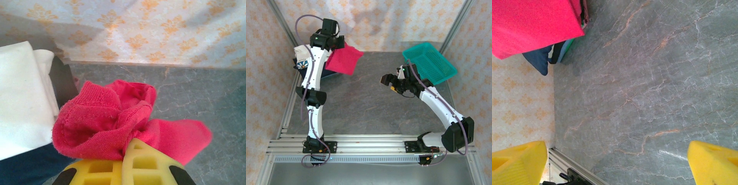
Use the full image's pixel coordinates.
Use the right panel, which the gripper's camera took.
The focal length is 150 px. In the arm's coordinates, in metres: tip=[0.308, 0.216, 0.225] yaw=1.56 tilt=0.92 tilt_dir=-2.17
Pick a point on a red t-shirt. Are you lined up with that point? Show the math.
Red t-shirt: pixel (534, 23)
Spot straight below the gripper: (714, 113)
Offset right in the picture ≈ -0.242 m
Offset up in the picture ≈ 0.164 m
Picture right, in the arm's axes = (cos(yaw), sin(yaw)) = (cos(1.56), sin(1.56)) = (0.011, 1.000)
Picture up, in the arm's axes = (-sin(yaw), cos(yaw)) = (-1.000, 0.011)
Move = offset right · picture right + offset up · picture up = -0.242 · (0.011, 1.000) + 0.164 · (-1.000, 0.011) = (-0.167, -0.240) m
New position = tip + move = (0.308, 0.216) + (-0.167, -0.240) = (0.141, -0.024) m
Length of the move = √((-0.167)² + (-0.240)²) = 0.292 m
Lined up (within 0.02 m)? 0.292 ≥ 0.02, so no
